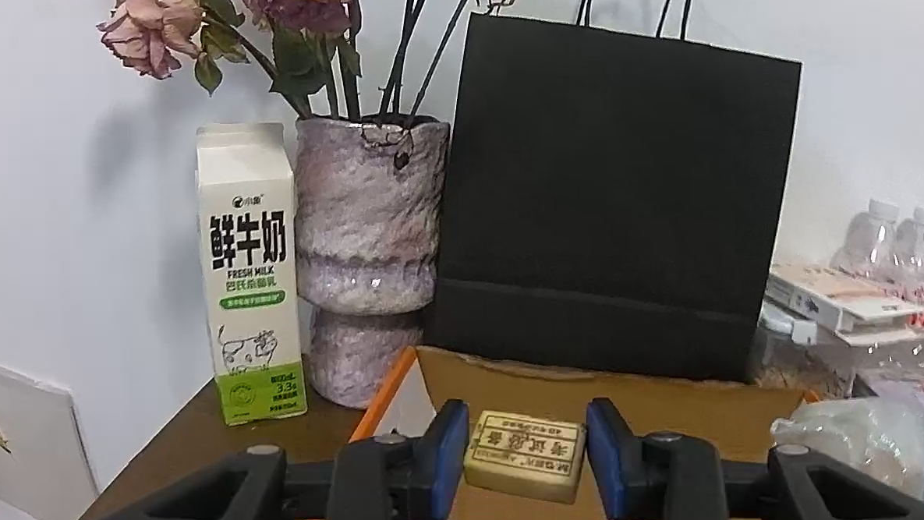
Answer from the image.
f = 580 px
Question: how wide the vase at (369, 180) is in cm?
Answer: Roughly 11.0 cm.

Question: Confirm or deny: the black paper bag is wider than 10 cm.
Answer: yep

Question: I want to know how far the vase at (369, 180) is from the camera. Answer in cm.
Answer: That's 40.6 cm.

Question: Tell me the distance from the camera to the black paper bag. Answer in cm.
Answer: Around 41.8 cm.

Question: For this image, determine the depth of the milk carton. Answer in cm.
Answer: Somewhere near 38.2 cm.

